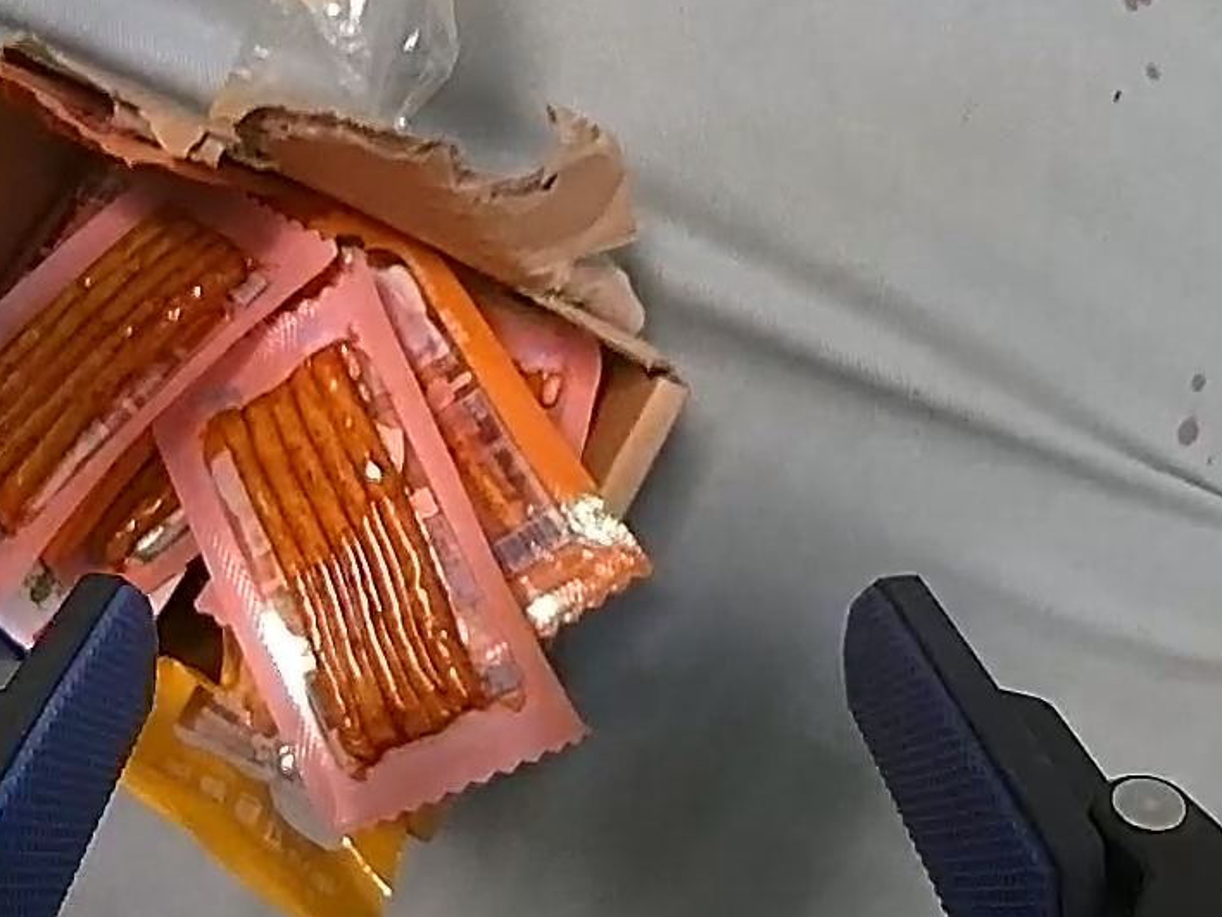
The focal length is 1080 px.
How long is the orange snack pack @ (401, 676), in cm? About 10.0 centimeters, I think.
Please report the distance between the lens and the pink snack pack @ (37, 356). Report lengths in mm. Estimated at 218 millimeters.
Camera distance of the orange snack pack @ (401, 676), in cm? It's 20.2 centimeters away.
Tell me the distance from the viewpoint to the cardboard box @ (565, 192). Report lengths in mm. About 195 millimeters from the camera.
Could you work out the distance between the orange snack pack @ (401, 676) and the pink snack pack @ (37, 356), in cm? That's roughly 10.3 centimeters.
